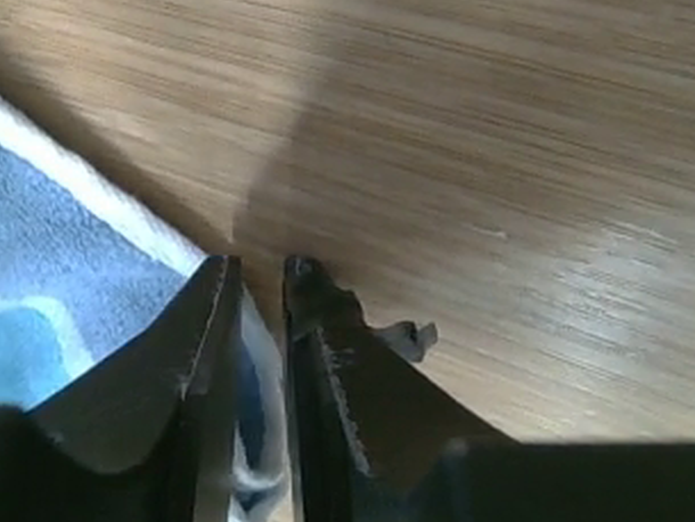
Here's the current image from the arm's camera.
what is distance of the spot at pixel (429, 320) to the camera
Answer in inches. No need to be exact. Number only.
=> 6
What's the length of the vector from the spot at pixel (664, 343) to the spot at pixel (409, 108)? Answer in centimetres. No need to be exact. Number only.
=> 5
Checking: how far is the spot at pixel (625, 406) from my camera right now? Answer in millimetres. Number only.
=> 139
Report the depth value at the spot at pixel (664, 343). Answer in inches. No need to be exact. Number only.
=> 5
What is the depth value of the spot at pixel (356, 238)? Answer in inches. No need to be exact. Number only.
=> 5
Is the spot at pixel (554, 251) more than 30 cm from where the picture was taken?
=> no
